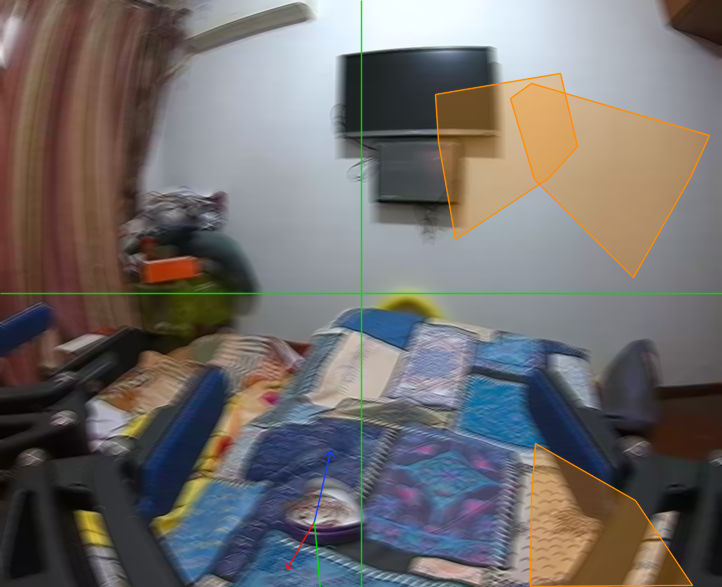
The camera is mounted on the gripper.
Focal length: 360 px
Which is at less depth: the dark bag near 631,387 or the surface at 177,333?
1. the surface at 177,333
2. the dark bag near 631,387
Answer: 2.
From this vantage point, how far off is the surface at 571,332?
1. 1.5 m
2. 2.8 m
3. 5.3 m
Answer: 1.
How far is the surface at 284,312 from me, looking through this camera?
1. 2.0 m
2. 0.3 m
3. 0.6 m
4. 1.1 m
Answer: 1.
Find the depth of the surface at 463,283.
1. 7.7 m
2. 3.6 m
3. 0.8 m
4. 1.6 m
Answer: 4.
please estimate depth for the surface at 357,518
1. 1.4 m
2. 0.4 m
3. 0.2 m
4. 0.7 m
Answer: 2.
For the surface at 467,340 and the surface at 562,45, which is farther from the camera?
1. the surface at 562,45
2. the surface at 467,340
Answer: 1.
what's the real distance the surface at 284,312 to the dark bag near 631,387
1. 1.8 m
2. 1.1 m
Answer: 1.
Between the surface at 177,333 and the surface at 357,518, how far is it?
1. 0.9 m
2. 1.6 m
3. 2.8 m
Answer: 2.
